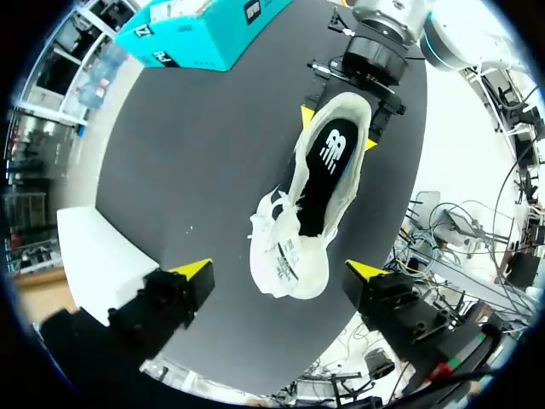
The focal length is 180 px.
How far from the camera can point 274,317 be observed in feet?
0.949

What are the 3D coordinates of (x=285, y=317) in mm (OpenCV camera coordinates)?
(18, 220, 288)

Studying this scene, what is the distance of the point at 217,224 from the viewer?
0.286 meters

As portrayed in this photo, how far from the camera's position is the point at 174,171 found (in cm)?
28.7

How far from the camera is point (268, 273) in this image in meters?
0.223

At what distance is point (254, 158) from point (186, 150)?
0.129 metres

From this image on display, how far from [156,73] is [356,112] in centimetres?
45.3

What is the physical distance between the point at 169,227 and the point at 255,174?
19.2 cm

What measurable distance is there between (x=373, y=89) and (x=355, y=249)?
0.808ft

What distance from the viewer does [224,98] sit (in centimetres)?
27.5

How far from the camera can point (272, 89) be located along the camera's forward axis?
0.886 ft

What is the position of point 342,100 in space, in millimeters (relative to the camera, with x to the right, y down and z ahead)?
(74, -111, 168)

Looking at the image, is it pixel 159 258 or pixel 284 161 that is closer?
pixel 284 161

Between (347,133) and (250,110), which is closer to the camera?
(347,133)

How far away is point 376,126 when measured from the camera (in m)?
0.205

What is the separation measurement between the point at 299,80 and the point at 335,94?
0.069 meters

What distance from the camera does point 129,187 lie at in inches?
11.65

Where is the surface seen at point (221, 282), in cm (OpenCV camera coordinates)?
(-9.8, 14.7, 29.1)

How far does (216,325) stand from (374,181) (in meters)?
0.414

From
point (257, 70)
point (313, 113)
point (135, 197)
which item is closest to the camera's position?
point (313, 113)

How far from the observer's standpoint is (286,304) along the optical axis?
28.6cm

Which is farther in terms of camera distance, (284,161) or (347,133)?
(284,161)

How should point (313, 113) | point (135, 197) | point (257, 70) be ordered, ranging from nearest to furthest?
point (313, 113), point (257, 70), point (135, 197)
